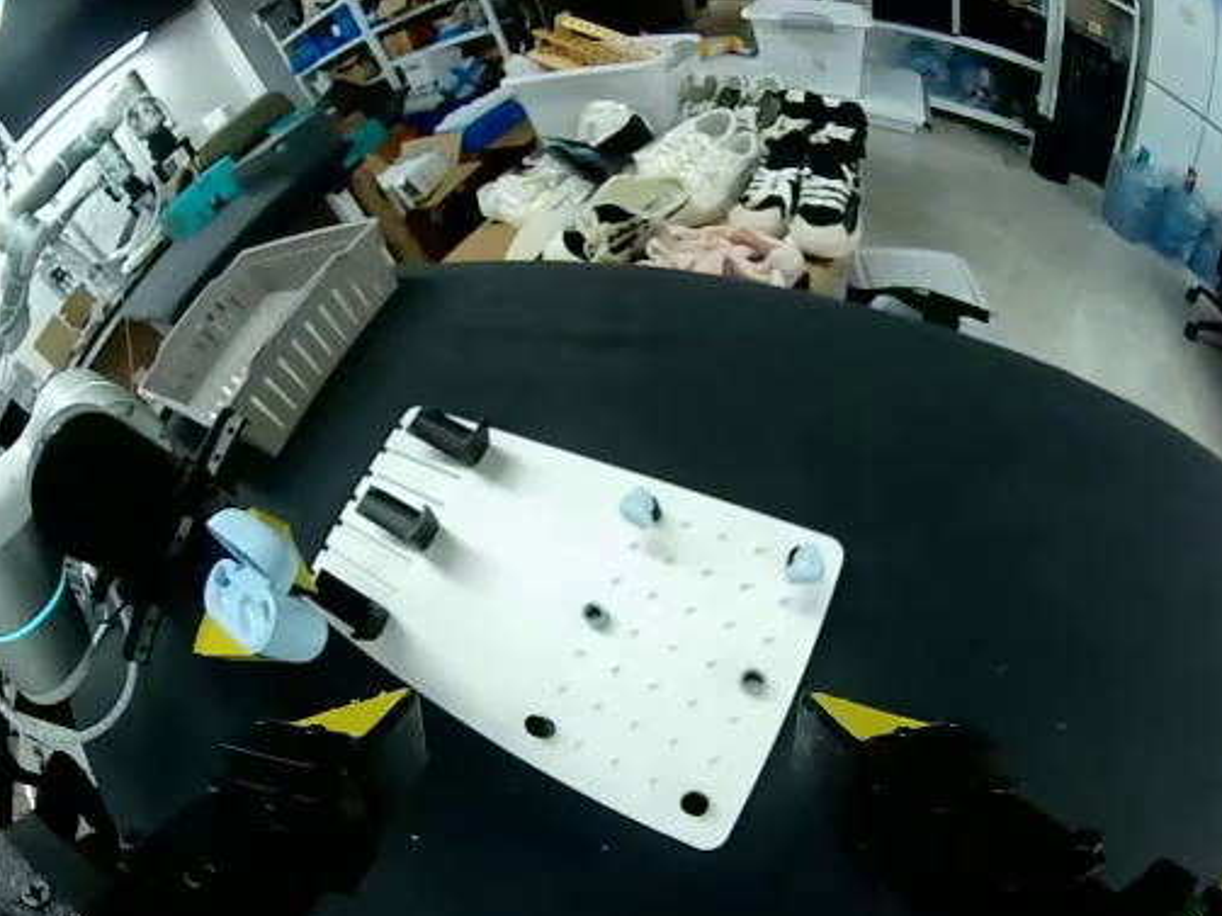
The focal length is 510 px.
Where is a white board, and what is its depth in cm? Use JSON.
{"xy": [662, 720], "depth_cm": 21.8}
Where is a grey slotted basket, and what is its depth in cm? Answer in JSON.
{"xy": [295, 312], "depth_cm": 34.6}
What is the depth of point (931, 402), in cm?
26.0
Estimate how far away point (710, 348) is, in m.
0.32
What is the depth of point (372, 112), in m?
2.46
